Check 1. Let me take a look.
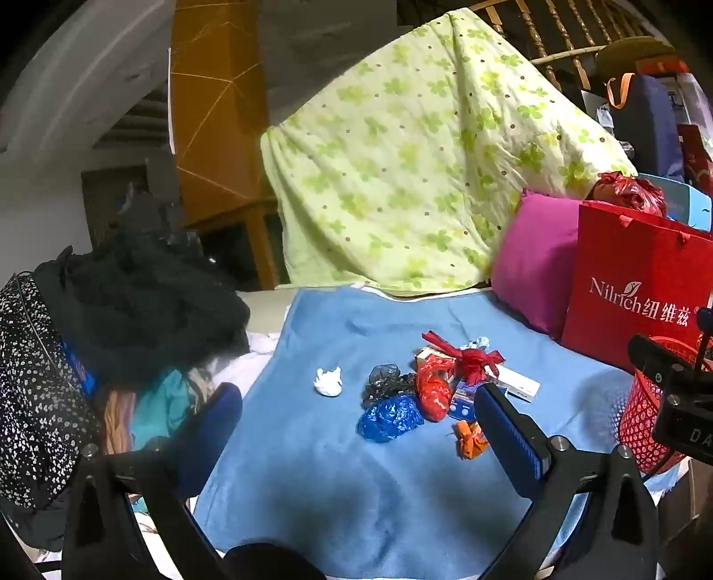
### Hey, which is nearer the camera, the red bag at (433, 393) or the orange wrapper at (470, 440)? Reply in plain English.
That's the orange wrapper.

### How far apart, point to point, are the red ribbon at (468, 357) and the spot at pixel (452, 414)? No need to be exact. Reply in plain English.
Somewhere around 11 cm.

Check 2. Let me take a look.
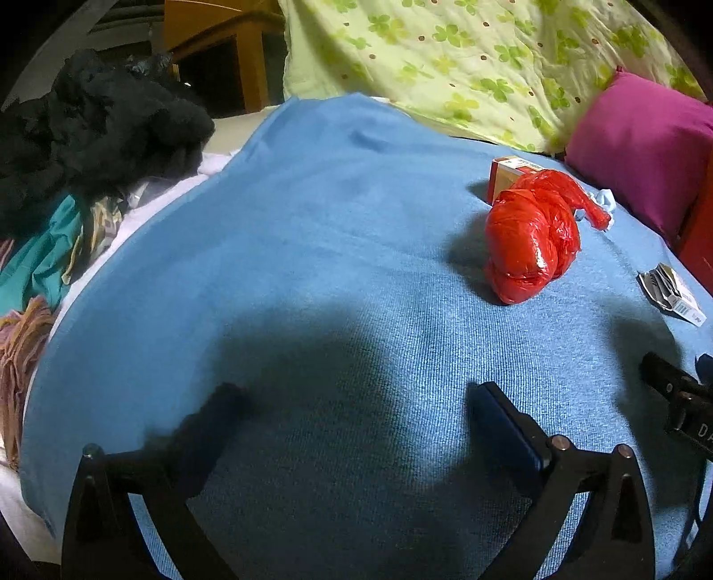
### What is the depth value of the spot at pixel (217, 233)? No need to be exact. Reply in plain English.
The camera is 22 cm from the spot at pixel (217, 233).

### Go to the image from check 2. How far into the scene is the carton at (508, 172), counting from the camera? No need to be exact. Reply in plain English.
Around 19 cm.

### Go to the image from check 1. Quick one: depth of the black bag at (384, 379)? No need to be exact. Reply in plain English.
Depth: 49 cm.

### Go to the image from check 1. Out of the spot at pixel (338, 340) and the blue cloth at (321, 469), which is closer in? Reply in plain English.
The closer one is the blue cloth at (321, 469).

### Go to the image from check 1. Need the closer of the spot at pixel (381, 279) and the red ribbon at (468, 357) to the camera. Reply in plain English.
The red ribbon at (468, 357), I think.

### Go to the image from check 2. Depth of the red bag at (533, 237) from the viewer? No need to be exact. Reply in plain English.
11 cm.

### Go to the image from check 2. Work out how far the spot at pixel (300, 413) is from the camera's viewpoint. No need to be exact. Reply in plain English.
Roughly 11 cm.

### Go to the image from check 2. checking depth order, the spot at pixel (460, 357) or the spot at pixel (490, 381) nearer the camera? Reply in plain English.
The spot at pixel (490, 381) is the nearer one.

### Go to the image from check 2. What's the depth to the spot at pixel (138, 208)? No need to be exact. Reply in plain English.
Depth: 35 cm.

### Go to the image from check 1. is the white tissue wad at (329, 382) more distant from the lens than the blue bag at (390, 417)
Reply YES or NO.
YES

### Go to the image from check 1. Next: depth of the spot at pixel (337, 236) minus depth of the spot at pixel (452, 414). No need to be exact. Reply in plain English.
The spot at pixel (337, 236) sits 63 cm further back.

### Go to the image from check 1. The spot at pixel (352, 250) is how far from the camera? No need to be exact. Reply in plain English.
Close to 105 cm.

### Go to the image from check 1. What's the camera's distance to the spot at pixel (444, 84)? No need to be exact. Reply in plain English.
It's about 87 cm away.

